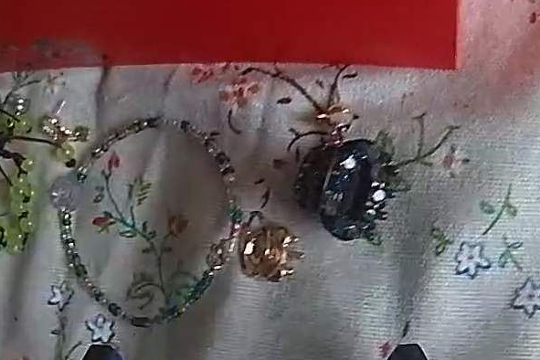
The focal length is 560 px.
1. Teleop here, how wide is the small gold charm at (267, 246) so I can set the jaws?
About 1.7 cm.
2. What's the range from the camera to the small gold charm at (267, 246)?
About 14.4 cm.
